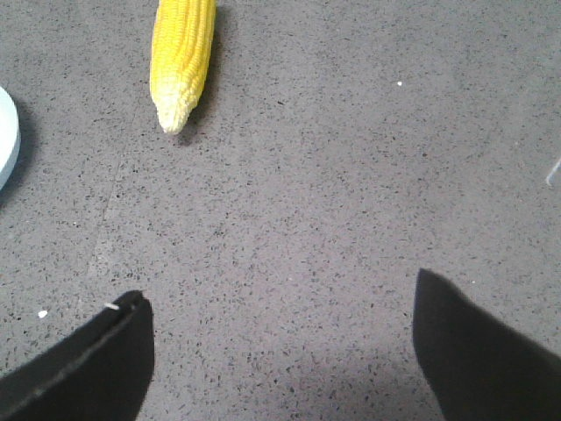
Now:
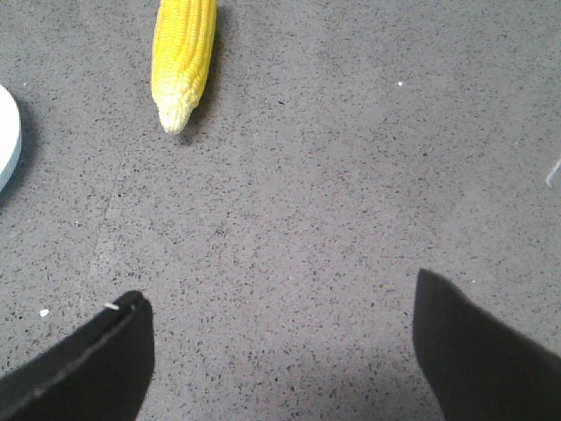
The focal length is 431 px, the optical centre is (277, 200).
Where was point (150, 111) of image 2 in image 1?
[149, 112]
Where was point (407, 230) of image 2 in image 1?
[406, 230]
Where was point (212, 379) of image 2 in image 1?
[211, 380]
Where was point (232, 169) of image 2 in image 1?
[231, 170]
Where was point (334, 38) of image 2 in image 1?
[333, 37]
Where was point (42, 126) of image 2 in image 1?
[40, 127]
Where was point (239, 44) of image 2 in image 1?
[238, 44]
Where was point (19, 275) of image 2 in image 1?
[18, 276]
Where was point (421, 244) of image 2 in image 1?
[420, 244]
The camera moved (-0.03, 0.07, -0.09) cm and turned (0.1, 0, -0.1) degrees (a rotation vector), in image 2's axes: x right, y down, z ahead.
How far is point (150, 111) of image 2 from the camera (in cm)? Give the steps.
In image 1: (149, 112)
Lens distortion: small
Corrected for the turn = (149, 112) rotated by (-0.1, 0, 0.1) degrees = (149, 113)
Shift in y = 113 − 111 = 2 px, too small to triangulate
Estimated depth ≈ 36.4 cm
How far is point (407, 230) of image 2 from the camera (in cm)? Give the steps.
In image 1: (406, 230)
Lens distortion: small
Corrected for the turn = (406, 230) rotated by (-0.1, 0, 0.1) degrees = (406, 231)
Shift in x = 406 − 407 = -1 px, too small to triangulate
Estimated depth ≈ 29.8 cm
